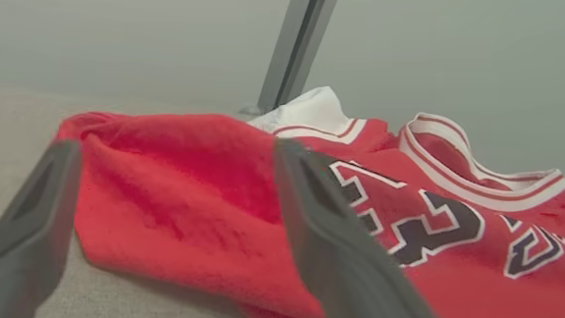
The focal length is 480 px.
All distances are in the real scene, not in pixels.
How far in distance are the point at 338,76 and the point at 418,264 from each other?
0.530 metres

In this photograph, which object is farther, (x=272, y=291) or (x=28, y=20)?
(x=28, y=20)

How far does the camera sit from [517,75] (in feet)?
2.814

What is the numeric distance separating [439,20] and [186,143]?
0.594m

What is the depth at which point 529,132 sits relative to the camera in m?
0.933

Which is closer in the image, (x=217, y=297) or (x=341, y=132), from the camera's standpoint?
(x=217, y=297)

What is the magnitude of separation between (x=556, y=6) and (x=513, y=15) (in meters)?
0.068

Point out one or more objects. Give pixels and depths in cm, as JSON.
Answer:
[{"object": "jersey", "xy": [439, 254], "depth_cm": 29.0}]

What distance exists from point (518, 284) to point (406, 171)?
4.78 inches

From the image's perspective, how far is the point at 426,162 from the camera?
0.421 metres

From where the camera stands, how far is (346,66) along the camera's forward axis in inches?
30.43

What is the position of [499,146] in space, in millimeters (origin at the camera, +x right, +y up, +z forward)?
(368, 25, 932)

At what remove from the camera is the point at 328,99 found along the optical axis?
0.445 metres

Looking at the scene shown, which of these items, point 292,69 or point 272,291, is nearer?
point 272,291

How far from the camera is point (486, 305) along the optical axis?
27.2cm

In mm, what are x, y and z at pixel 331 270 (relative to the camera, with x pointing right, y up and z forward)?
(7, -18, 87)

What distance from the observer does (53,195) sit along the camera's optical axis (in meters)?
0.081

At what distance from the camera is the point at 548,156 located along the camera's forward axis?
973 millimetres
